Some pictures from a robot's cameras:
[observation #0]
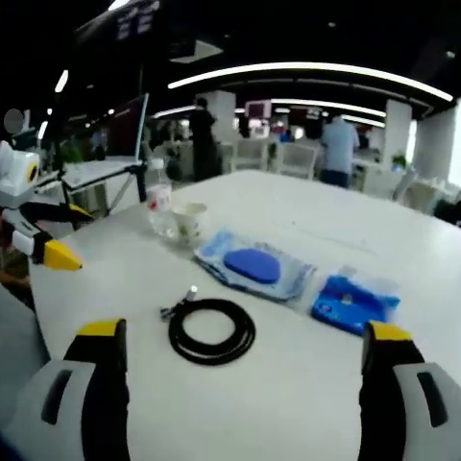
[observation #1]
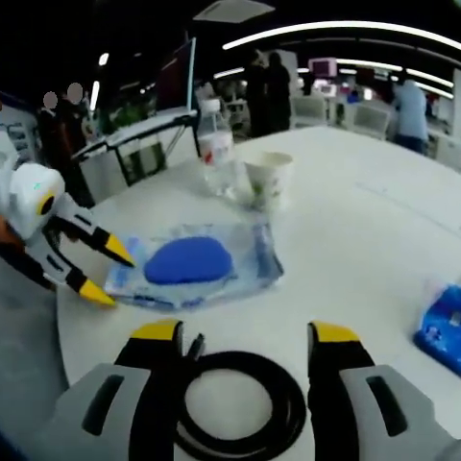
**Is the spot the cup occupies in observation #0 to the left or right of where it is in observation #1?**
left

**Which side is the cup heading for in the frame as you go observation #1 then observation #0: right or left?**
left

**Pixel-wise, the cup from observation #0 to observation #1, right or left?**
right

